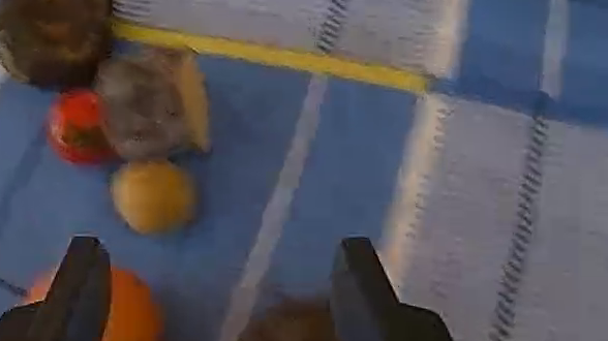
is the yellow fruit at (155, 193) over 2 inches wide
no
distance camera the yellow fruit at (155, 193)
about 7.6 inches
